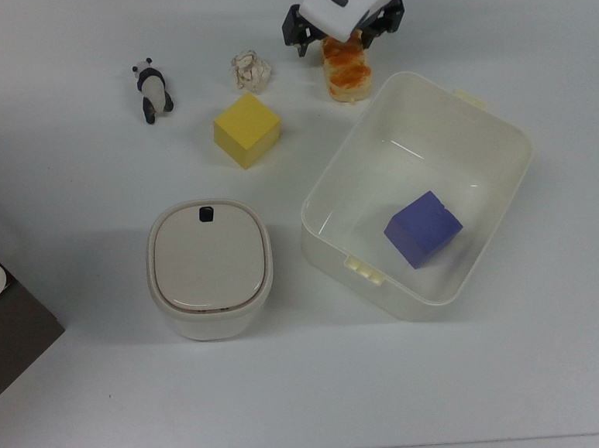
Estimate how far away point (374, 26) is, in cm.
89.3
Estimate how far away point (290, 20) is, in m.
0.868
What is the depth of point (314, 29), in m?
0.883
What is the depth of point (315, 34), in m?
0.880
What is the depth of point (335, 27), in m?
0.743
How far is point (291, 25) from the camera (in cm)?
86.6
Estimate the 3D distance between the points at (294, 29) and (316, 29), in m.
0.039
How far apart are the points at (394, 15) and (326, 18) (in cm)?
16.3
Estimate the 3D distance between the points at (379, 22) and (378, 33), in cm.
1.5
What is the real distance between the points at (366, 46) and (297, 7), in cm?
14.6
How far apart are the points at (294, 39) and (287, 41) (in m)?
0.009
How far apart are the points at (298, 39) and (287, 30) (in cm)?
2.1
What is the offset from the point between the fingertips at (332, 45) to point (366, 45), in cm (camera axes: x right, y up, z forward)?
4.6, -0.1, -0.4
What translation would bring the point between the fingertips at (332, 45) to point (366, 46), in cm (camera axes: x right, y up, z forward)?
4.6, -0.2, -0.4
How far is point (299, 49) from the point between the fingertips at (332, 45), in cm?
5.3
